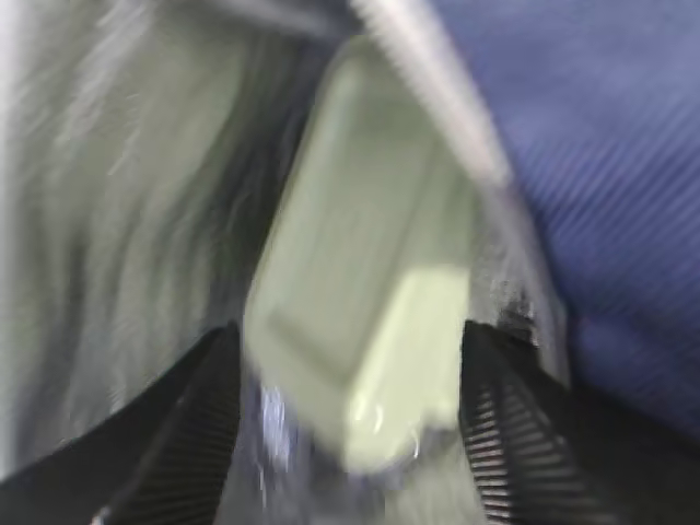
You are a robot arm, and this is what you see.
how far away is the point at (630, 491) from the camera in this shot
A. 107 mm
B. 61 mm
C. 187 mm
B
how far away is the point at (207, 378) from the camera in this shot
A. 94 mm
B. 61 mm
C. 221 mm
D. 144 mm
A
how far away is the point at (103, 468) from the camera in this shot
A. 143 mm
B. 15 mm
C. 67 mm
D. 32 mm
C
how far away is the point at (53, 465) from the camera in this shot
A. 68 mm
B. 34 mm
A
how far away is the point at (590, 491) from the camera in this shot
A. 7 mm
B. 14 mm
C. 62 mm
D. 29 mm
C
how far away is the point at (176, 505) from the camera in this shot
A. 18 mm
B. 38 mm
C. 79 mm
C
